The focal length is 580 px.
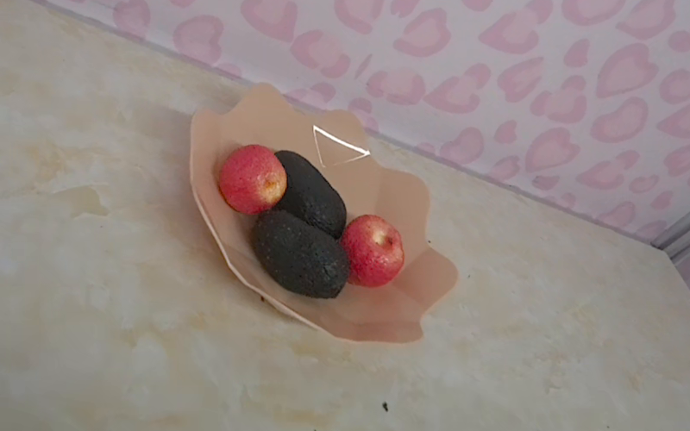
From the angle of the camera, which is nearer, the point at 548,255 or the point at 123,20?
the point at 123,20

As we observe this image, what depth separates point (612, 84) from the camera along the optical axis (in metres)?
0.764

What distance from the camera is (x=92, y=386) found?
35.5cm

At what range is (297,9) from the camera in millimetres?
623

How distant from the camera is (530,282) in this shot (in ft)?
2.312

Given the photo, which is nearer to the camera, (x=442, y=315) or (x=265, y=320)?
(x=265, y=320)

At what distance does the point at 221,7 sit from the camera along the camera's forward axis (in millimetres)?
605

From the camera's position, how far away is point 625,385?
68.0 cm

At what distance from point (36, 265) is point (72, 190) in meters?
0.072

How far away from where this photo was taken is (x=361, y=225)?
49.6 centimetres

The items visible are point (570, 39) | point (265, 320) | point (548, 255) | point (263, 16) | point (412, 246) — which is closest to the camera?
point (265, 320)

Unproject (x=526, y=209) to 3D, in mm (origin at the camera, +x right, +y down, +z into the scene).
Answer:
(230, -12, 804)

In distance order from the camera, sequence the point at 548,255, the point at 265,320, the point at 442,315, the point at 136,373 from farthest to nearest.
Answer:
the point at 548,255, the point at 442,315, the point at 265,320, the point at 136,373

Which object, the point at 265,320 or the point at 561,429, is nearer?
the point at 265,320

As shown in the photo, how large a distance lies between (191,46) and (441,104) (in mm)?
320

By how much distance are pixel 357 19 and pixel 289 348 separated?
0.359 meters

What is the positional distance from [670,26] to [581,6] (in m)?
0.118

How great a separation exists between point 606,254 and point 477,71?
0.311 metres

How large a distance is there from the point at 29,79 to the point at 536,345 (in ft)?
1.792

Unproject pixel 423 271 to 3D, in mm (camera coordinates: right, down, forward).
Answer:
(63, 43, 526)

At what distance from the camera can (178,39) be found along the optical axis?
623mm

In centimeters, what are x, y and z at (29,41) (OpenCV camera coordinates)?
(-29.5, -15.1, 49.3)

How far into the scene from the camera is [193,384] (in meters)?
0.396
